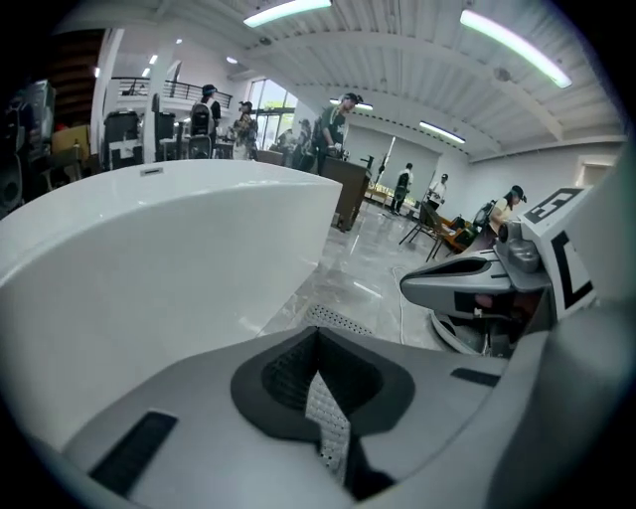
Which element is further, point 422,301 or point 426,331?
point 426,331

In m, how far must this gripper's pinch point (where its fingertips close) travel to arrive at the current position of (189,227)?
0.215

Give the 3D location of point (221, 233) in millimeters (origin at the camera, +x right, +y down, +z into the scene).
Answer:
(-162, -35, 231)

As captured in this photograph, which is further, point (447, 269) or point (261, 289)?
point (261, 289)

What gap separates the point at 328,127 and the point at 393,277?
1.656m

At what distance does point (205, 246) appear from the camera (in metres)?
0.211

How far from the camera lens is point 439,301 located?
11.3cm

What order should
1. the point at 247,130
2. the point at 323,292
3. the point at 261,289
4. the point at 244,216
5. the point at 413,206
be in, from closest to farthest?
1. the point at 244,216
2. the point at 261,289
3. the point at 323,292
4. the point at 247,130
5. the point at 413,206

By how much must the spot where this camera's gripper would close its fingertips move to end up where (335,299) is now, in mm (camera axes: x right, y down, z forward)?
(101, 213, 730)

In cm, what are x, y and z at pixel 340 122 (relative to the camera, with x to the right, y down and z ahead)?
(28.0, -153.2, 142.0)

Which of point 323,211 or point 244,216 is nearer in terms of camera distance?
point 244,216

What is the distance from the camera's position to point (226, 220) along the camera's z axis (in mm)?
229

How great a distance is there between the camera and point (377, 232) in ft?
6.983

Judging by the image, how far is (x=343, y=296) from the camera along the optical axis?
0.876m

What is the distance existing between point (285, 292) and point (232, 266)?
16.48 inches

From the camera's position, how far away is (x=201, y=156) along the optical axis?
152.5cm

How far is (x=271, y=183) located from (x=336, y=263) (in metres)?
0.921

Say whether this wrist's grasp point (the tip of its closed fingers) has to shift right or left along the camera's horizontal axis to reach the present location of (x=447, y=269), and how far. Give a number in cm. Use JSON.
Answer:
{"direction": "right", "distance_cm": 13.2}

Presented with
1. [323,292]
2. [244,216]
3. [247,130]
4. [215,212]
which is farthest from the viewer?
[247,130]

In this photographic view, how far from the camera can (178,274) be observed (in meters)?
0.179

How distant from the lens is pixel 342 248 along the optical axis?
140.3cm

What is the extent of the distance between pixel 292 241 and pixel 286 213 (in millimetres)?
134

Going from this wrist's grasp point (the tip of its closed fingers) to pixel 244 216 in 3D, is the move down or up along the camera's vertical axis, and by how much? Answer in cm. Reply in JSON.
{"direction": "up", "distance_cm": 12.5}

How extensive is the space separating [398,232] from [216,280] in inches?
111.53

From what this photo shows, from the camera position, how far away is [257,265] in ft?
1.248

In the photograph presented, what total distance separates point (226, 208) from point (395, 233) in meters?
2.620

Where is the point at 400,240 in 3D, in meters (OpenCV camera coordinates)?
(1.312, -0.211, 2.150)
